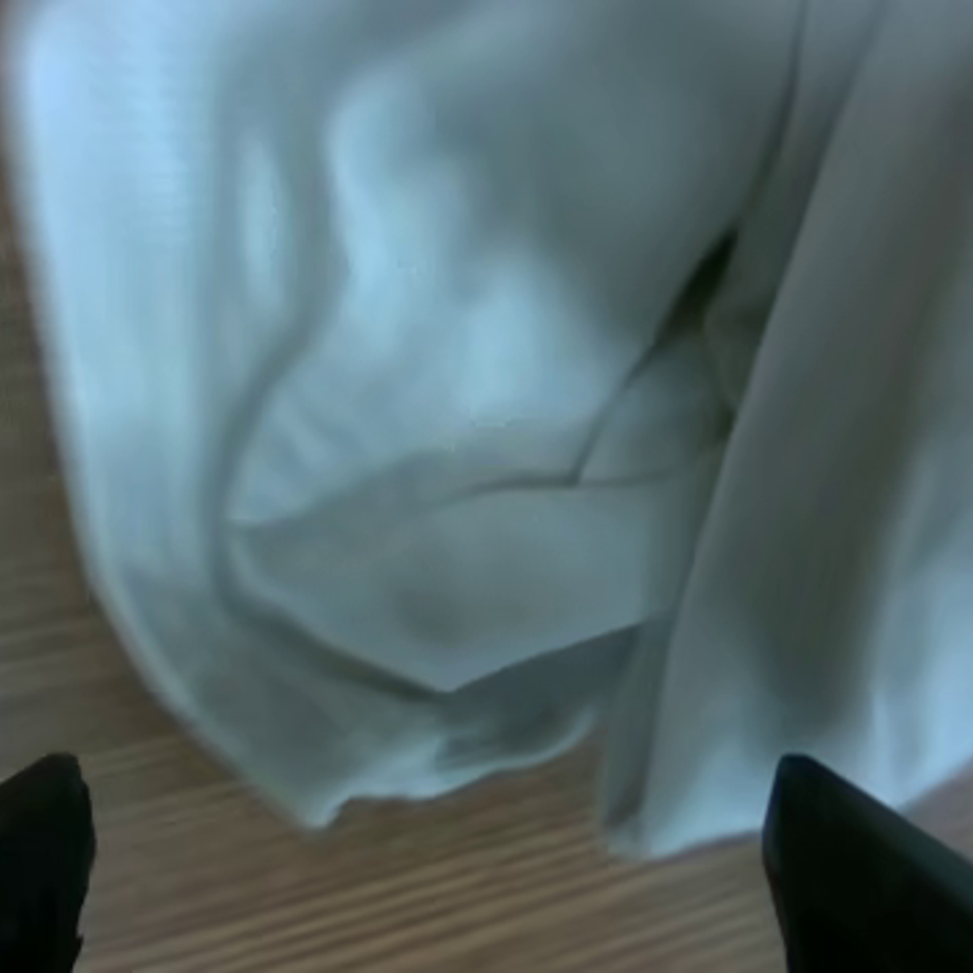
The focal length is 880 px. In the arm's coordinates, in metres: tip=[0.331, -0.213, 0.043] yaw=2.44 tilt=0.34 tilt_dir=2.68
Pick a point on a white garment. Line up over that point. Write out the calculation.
White garment: pixel (468, 522)
Spot straight below the gripper: (326, 588)
Gap right in the picture ~ 0.024 m
Gap up in the picture ~ 0.009 m
Picture right, in the arm's axes = (cos(yaw), sin(yaw)) = (cos(2.44), sin(2.44)) = (-0.764, 0.645)
Picture up, in the arm's axes = (-sin(yaw), cos(yaw)) = (-0.645, -0.764)
Move = gap right * picture right + gap up * picture up = 0.024 * (-0.764, 0.645) + 0.009 * (-0.645, -0.764) = (-0.024, 0.009) m
New position = tip + move = (0.331, -0.213) + (-0.024, 0.009) = (0.307, -0.204) m
Distance to move = sqrt((-0.024)**2 + 0.009**2) = 0.026 m
Lined up before moving (within 0.02 m)? 0.026 >= 0.02, so no
